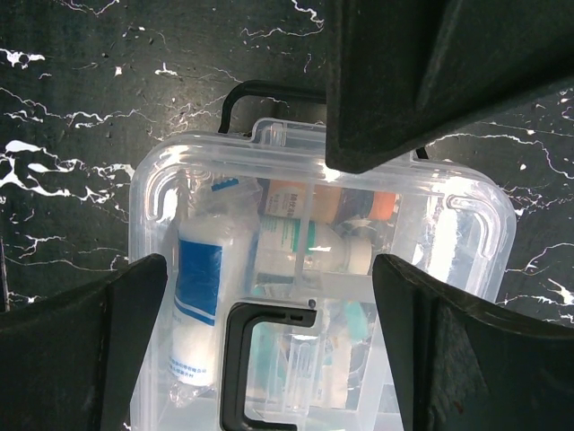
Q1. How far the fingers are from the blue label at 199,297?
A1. roughly 3.6 cm

